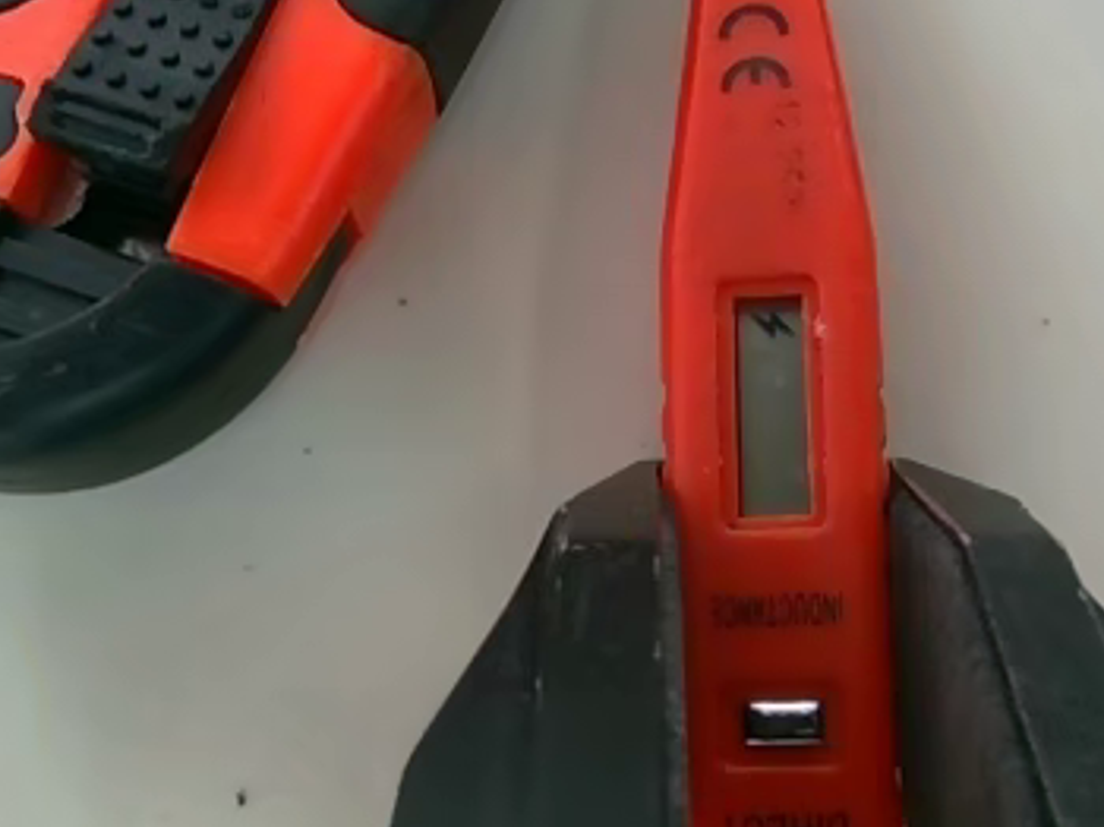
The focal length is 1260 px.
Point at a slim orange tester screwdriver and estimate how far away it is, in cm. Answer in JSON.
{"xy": [761, 314], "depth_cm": 9.3}
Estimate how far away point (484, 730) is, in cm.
6.8
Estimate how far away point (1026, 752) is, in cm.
6.4
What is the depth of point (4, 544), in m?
0.101
